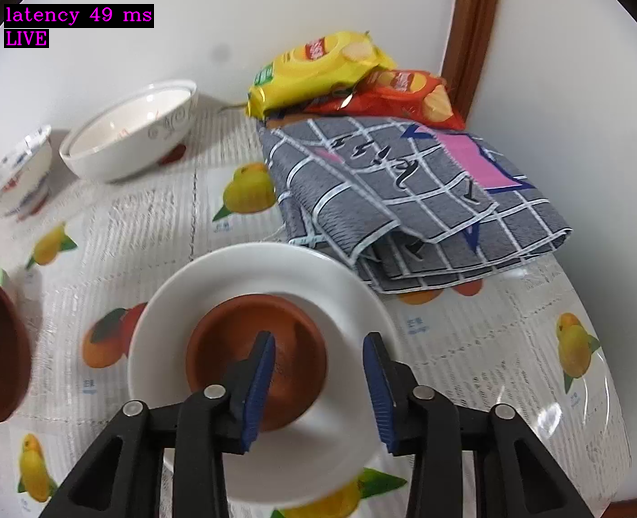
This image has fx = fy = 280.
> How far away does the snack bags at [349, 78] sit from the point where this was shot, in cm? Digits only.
27.0
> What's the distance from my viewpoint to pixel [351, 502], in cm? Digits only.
11.2
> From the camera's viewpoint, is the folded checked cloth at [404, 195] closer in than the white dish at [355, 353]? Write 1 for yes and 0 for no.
0
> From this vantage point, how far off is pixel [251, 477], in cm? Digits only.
8.8
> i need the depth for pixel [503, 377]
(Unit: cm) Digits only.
15.6
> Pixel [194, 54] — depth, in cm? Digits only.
30.3
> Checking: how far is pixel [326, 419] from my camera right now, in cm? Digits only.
12.7
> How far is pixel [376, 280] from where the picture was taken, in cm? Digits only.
17.5
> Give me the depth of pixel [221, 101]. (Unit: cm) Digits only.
37.6
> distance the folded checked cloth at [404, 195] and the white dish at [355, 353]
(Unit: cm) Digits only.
13.8
